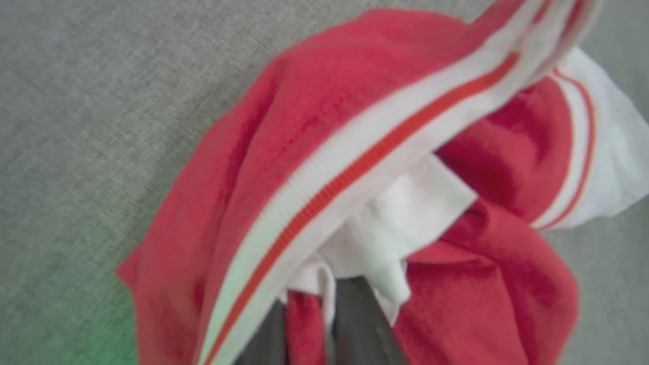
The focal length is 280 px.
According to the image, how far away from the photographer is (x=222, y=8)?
0.103 metres

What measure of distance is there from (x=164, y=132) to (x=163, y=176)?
1.5 centimetres

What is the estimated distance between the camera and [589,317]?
143 millimetres

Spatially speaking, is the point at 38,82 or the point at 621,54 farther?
the point at 621,54

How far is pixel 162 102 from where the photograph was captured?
0.304ft

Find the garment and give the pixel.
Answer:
(310, 125)

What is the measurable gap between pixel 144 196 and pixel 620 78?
25.6cm

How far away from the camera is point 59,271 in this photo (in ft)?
0.257

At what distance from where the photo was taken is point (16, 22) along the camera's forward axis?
0.276 ft

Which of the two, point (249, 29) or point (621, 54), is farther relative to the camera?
point (621, 54)

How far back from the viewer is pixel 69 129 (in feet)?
0.276

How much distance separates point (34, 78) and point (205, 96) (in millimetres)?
55

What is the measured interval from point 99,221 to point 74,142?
27 mm

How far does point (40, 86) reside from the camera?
84mm

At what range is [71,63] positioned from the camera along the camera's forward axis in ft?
0.285

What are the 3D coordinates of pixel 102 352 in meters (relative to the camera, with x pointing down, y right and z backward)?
(0.051, -0.067, -0.080)

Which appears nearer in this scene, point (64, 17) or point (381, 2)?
point (64, 17)

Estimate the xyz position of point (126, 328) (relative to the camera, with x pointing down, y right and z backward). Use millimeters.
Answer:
(45, -61, -82)
